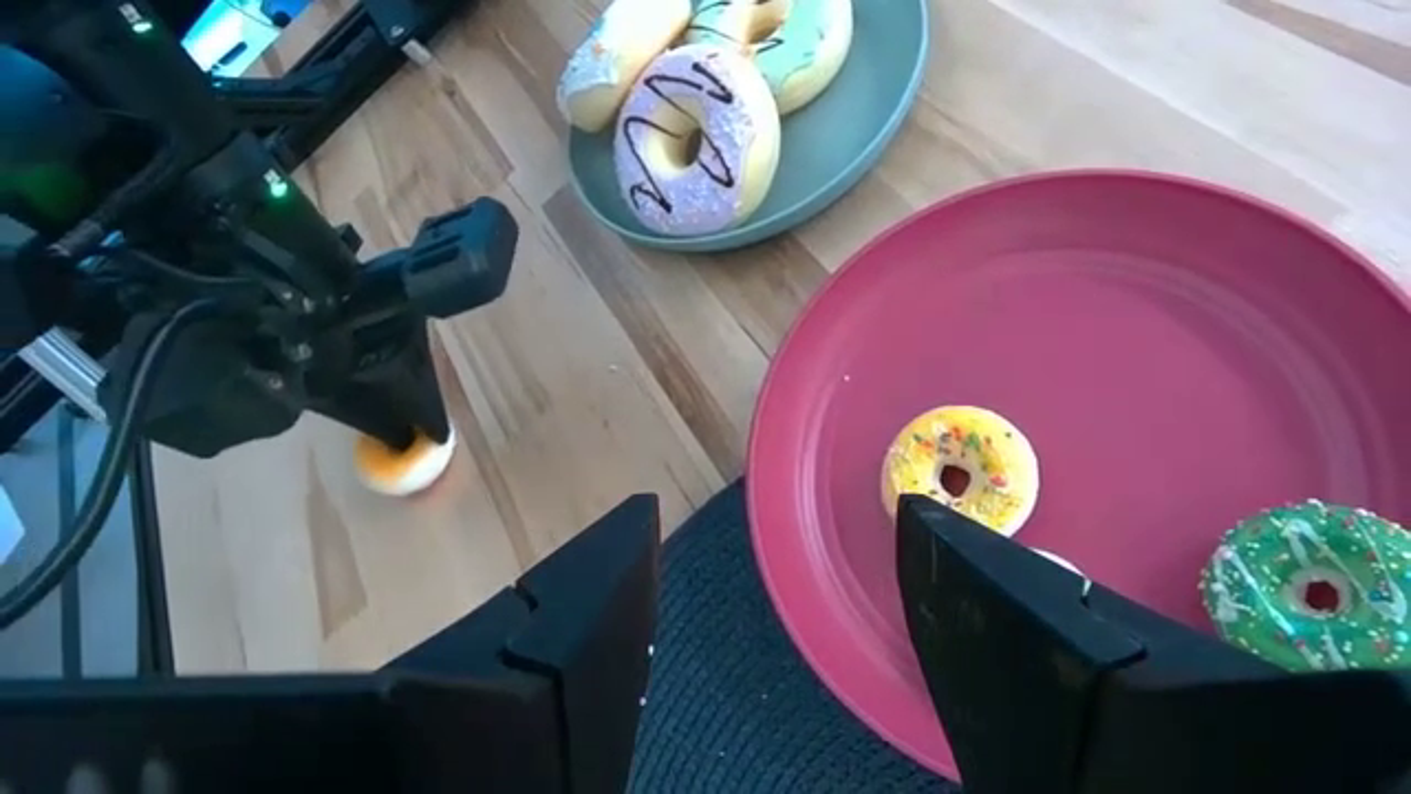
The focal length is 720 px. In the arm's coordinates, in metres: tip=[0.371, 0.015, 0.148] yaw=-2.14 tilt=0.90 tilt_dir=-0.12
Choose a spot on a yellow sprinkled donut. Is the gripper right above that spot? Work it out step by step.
Yellow sprinkled donut: at (957, 468)
Spot straight below the gripper: (972, 626)
Gap right in the image ≈ 0.004 m
Gap up in the image ≈ 0.049 m
Image right, in the arm's axes = (cos(yaw), sin(yaw)) = (cos(-2.14), sin(-2.14)) = (-0.539, -0.842)
Image up, in the arm's axes = (-sin(yaw), cos(yaw)) = (0.842, -0.539)
Move = gap right × image right + gap up × image up = 0.004 × (-0.539, -0.842) + 0.049 × (0.842, -0.539) = (0.039, -0.030) m
New position = tip + move = (0.371, 0.015) + (0.039, -0.030) = (0.410, -0.015) m
Distance to move = √(0.039² + (-0.030)²) = 0.049 m
Lined up (within 0.02 m)? 0.049 ≥ 0.02, so no
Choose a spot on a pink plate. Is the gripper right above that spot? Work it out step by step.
Pink plate: at (1147, 287)
Spot straight below the gripper: (972, 626)
Gap right in the image ≈ 0.072 m
Gap up in the image ≈ 0.107 m
Image right, in the arm's axes = (cos(yaw), sin(yaw)) = (cos(-2.14), sin(-2.14)) = (-0.539, -0.842)
Image up, in the arm's axes = (-sin(yaw), cos(yaw)) = (0.842, -0.539)
Move = gap right × image right + gap up × image up = 0.072 × (-0.539, -0.842) + 0.107 × (0.842, -0.539) = (0.051, -0.118) m
New position = tip + move = (0.371, 0.015) + (0.051, -0.118) = (0.422, -0.103) m
Distance to move = √(0.051² + (-0.118)²) = 0.129 m
Lined up (within 0.02 m)? 0.129 ≥ 0.02, so no
